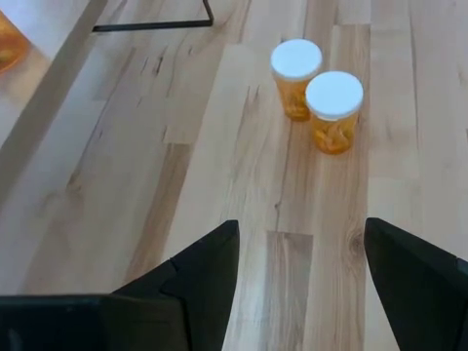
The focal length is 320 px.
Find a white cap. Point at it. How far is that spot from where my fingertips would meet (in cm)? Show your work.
Where the fingertips would meet: pixel (301, 234), depth ≈ 11.0 cm
White cap: pixel (295, 55), depth ≈ 27.6 cm
Forward = object depth - fingertip depth = 27.6 - 11.0 = 16.6 cm
Right of the fingertips ≈ 1.1 cm
Down from the fingertips ≈ -12.8 cm
Straight-line distance = √(forward² + right² + down²) = √(16.6² + 1.1² + (-12.8)²) = 21.0 cm
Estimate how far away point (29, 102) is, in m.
0.18
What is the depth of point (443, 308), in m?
0.07
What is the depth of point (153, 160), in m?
0.33
